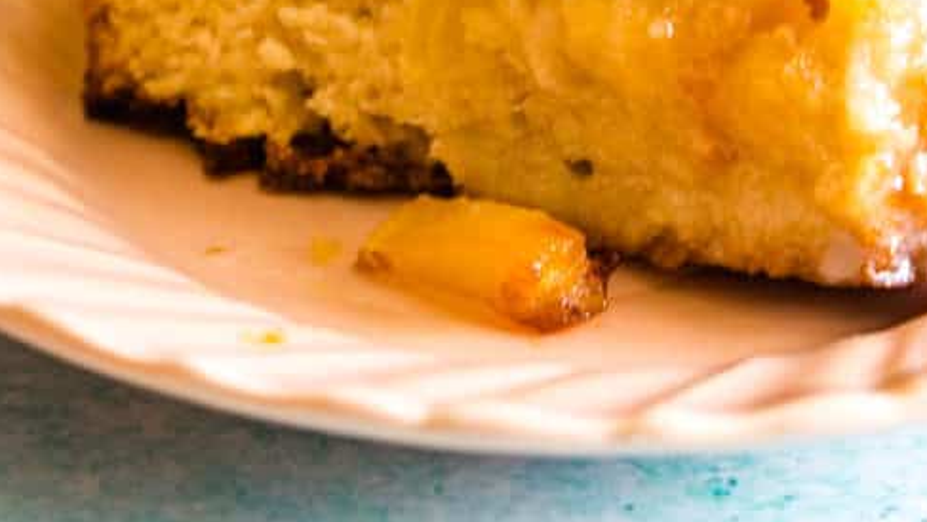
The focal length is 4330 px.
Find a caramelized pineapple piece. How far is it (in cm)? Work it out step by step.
Position in the image: (492, 260)
Edge pixels: (372, 233), (606, 288)
Span in the image = sqrt((606 - 372)^2 + (288 - 233)^2) = 240 px
Actual span ≈ 2.2 cm
Distance = focal length * actual span / span in the image = 4330 * 2.2 / 240 = 39.7 cm
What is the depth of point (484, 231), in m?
0.400
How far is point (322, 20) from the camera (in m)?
0.417
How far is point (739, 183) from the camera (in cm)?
39.8
